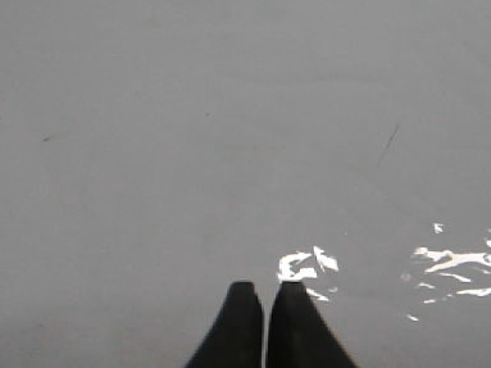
- Would a person carrying the bare board seen at <110, 96> over to the faint short dark scratch seen at <386, 142> have to move it toward the right or the left side of the photo?
A: right
B: left
- A
- As seen in this image, should the gripper go down or up to get clear of the bare board seen at <110, 96>?
A: up
B: down
- B
- Will the fingertips stop short of the faint short dark scratch seen at <386, 142> if the gripper is pushed forward 40 mm?
A: No
B: Yes
- B
